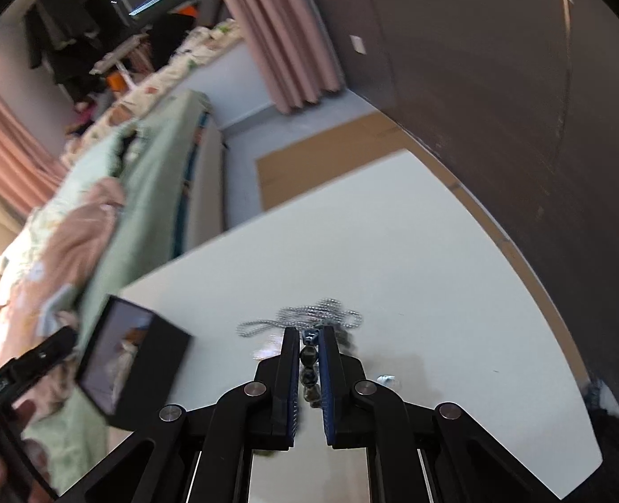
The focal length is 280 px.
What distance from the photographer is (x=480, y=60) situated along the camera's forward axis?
16.23 inches

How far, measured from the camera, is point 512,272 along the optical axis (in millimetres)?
172

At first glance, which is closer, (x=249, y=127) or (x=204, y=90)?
(x=204, y=90)

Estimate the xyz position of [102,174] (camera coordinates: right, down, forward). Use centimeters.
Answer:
(-62.8, -24.6, 64.0)

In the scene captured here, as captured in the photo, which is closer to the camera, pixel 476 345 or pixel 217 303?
pixel 476 345

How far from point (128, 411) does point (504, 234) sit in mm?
875

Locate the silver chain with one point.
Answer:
(325, 313)

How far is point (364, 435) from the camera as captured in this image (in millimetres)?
64

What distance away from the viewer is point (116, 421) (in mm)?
157

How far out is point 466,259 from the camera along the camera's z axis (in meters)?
0.196

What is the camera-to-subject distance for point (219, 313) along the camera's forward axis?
0.849ft

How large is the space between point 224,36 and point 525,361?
69.11 inches

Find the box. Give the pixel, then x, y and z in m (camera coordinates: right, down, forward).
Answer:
[132,360], at (-0.150, 0.090, 0.185)

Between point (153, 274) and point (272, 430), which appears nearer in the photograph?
point (272, 430)

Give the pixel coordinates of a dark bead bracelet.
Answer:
(309, 360)

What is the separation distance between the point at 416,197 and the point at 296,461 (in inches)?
9.93

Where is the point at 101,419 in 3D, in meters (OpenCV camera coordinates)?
(-0.266, 0.209, 0.223)

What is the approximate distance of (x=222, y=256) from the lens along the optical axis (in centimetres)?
30.6

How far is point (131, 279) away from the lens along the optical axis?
39.2 centimetres

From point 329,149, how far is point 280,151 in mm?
274
